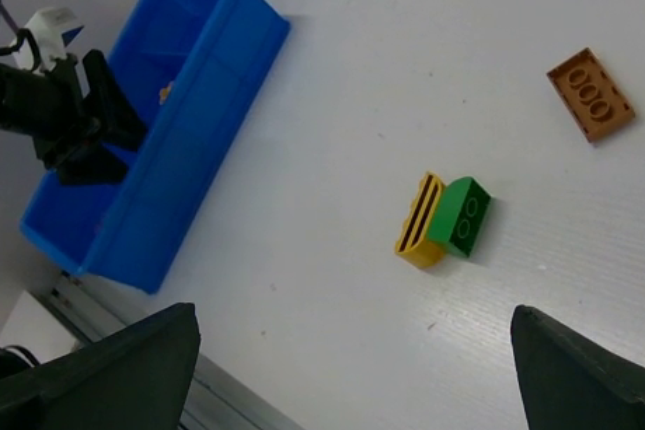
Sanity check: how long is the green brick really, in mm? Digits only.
51

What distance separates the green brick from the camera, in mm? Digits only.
361

